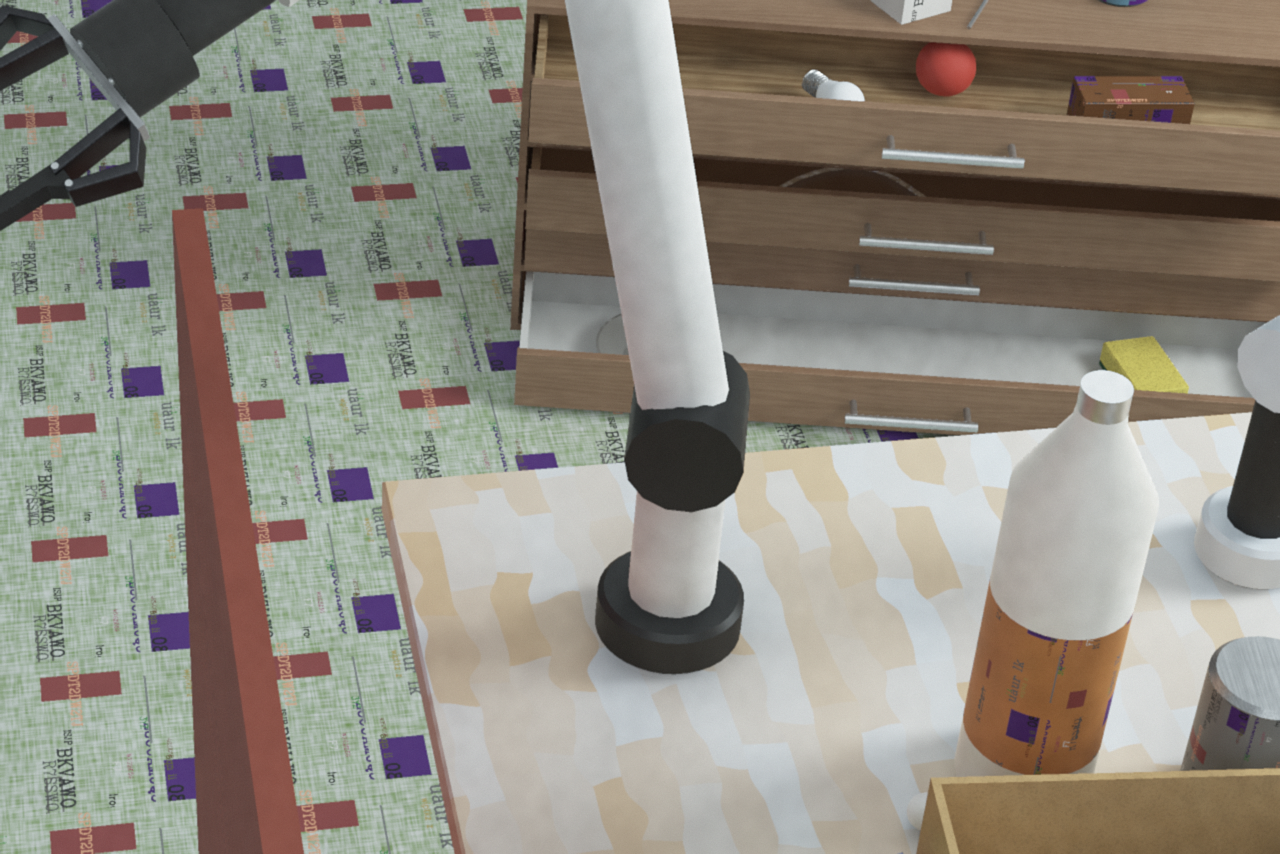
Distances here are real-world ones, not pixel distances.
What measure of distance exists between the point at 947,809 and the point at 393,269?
1.80 meters

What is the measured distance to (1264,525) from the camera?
6.315 ft

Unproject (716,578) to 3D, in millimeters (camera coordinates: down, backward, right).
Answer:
(101, -1861, 51)

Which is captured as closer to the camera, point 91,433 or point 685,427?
point 685,427

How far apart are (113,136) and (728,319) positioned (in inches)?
64.70

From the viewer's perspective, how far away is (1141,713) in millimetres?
1839

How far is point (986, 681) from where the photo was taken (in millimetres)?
1713

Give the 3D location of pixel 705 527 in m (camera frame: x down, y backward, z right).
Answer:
(0.064, -1.785, 0.042)

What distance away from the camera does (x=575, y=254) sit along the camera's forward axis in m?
3.18

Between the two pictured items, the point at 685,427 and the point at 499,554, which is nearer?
the point at 685,427

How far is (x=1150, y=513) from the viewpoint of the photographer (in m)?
1.63

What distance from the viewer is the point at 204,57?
3679 mm

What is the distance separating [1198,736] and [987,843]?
0.15 metres

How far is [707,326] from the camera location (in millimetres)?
1698

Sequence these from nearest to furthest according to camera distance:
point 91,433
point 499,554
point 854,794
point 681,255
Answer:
1. point 681,255
2. point 854,794
3. point 499,554
4. point 91,433

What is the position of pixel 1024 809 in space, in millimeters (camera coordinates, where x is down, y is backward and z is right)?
(231, -1692, 232)

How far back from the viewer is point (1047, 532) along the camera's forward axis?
161.7cm

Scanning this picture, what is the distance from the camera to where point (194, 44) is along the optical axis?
1.72 metres

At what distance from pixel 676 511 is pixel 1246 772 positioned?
385mm

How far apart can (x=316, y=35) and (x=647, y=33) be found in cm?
224.0

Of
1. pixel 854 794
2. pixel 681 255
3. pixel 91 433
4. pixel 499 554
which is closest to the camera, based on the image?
pixel 681 255

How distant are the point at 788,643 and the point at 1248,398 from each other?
1.39 m
